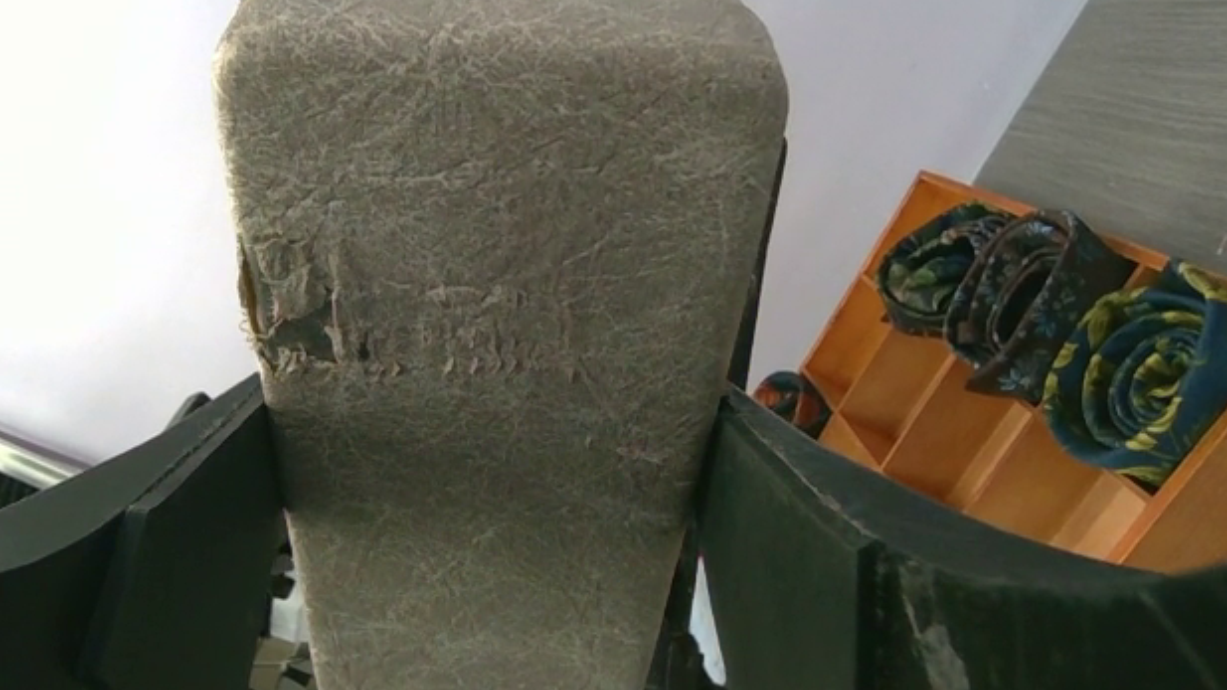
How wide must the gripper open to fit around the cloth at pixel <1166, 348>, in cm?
8.6
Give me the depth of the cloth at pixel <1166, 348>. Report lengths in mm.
359
